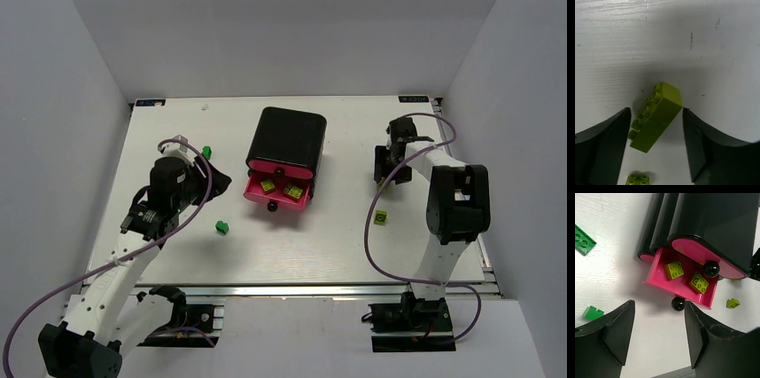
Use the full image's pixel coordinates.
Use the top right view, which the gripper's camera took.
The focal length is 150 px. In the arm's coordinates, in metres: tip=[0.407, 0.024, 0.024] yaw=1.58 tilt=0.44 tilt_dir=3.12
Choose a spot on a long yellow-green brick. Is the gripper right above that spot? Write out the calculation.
Long yellow-green brick: pixel (655, 123)
Where the gripper would land: (656, 111)
Error right in the image ~ -0.001 m
Error up in the image ~ 0.000 m
Image right, in the arm's axes = (cos(yaw), sin(yaw)) = (cos(1.58), sin(1.58)) = (-0.009, 1.000)
Image up, in the arm's axes = (-sin(yaw), cos(yaw)) = (-1.000, -0.009)
Move = error right * image right + error up * image up = -0.001 * (-0.009, 1.000) + 0.000 * (-1.000, -0.009) = (0.000, -0.001) m
New position = tip + move = (0.407, 0.024) + (0.000, -0.001) = (0.407, 0.023) m
Length of the move = sqrt(0.000**2 + (-0.001)**2) = 0.001 m
Lined up (within 0.02 m)? 0.001 < 0.02, so yes
